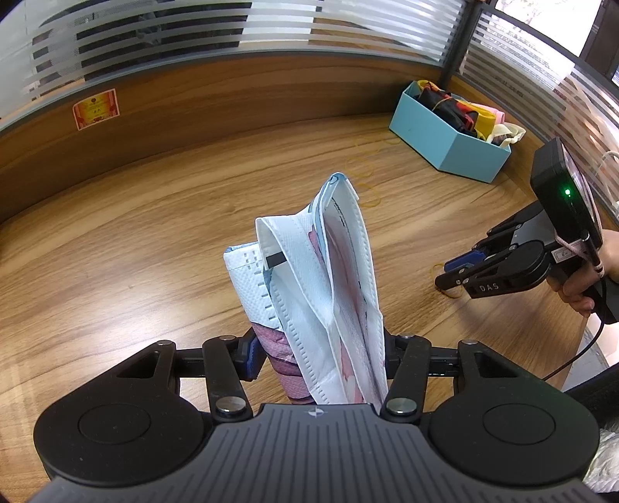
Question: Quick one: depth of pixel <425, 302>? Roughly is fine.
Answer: Around 31 centimetres.

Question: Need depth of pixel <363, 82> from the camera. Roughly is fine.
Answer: Around 49 centimetres.

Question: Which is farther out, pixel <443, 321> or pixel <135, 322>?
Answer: Pixel <443, 321>.

